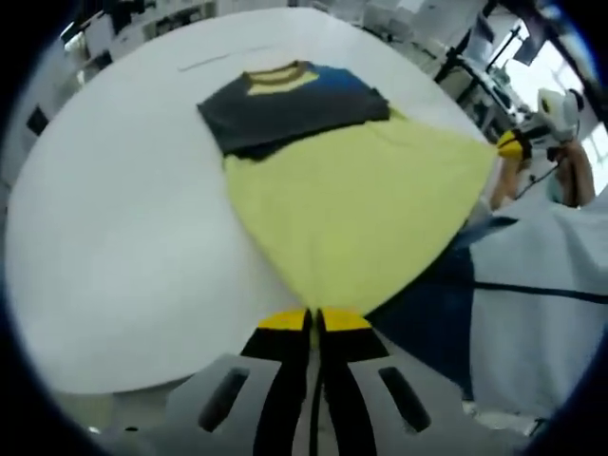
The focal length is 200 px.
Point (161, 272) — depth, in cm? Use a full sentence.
In camera coordinates, point (161, 272) has a depth of 18.5 cm.

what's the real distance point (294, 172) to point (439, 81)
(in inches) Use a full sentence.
Taking depth into account, point (294, 172) and point (439, 81) are 35.1 in apart.

